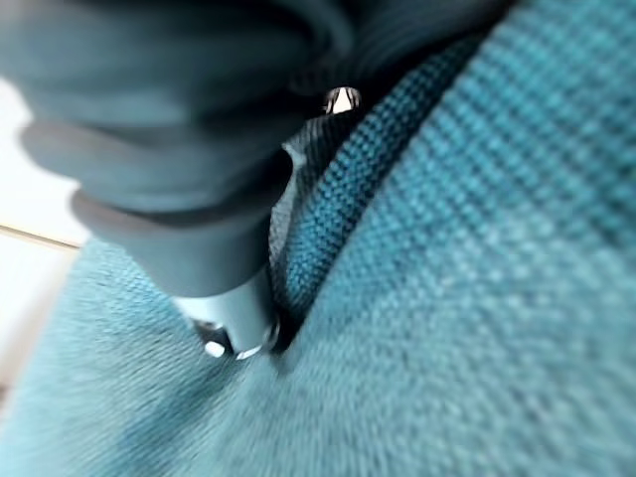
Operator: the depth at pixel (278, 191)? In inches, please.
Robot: 2.9 inches.
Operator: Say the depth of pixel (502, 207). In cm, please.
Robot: 5.2 centimeters.
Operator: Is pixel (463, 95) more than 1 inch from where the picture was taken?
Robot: Yes.
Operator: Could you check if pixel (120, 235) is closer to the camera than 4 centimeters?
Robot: No.
